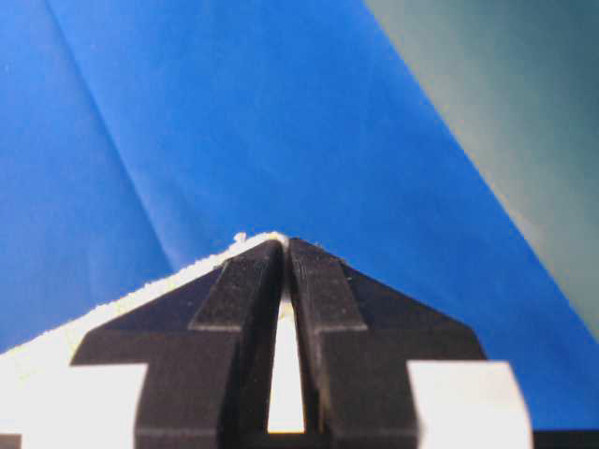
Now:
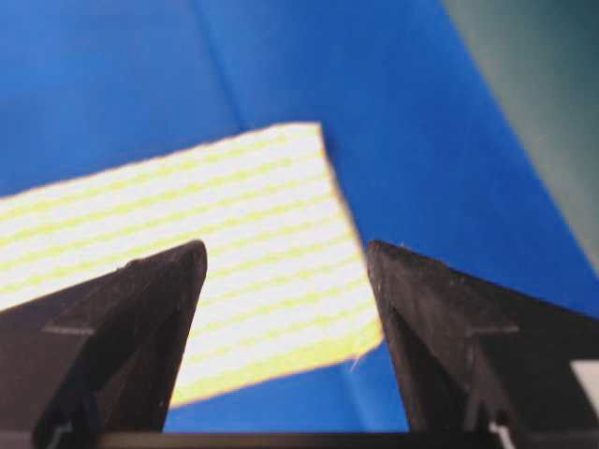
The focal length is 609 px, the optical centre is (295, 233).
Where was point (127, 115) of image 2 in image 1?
out of view
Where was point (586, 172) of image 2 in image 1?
[491, 122]
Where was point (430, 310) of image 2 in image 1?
on the gripper
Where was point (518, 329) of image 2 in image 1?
on the gripper
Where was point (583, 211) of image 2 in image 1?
[492, 168]
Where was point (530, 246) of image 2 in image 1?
[435, 218]
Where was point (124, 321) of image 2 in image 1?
on the gripper
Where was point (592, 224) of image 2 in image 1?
[504, 180]
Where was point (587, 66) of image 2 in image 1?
[480, 0]
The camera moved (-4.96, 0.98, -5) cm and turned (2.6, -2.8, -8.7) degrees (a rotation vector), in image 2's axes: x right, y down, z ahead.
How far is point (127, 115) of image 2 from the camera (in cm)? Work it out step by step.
In image 1: out of view, so can't triangulate
Estimated depth ≈ 36.7 cm
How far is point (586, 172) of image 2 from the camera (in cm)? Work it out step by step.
In image 1: (491, 122)
Lens distortion: small
With the camera's turn undone = (491, 122) rotated by (-2.6, 2.8, 8.7) degrees = (536, 182)
Parallax in x = 536 - 586 = -50 px
Pixels from centre = 536 - 295 = 241 px
Depth = (focal length × move right - pixels from centre × move ahead) / parallax = (609 × (-4.96) - 241 × (-5)) / (-50) = (-3020.64 - (-1205)) / (-50) = -1815.64 / (-50) = 36.3 cm
